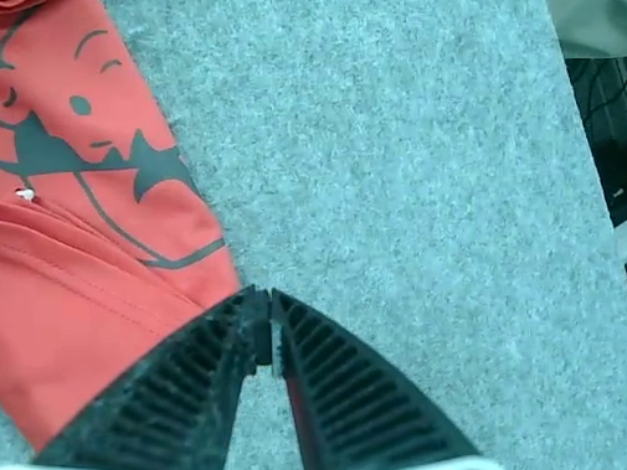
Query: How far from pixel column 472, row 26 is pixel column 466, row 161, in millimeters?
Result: about 80 mm
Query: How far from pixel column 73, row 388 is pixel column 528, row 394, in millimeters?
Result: about 273 mm
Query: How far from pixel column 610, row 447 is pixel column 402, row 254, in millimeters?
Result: about 216 mm
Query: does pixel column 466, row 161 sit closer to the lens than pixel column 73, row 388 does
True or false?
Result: false
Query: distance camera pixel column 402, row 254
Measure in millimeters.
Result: about 324 mm
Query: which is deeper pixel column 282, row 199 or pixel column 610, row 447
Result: pixel column 610, row 447
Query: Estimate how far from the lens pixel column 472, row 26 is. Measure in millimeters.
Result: about 337 mm
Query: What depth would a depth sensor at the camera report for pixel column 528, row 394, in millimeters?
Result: about 365 mm
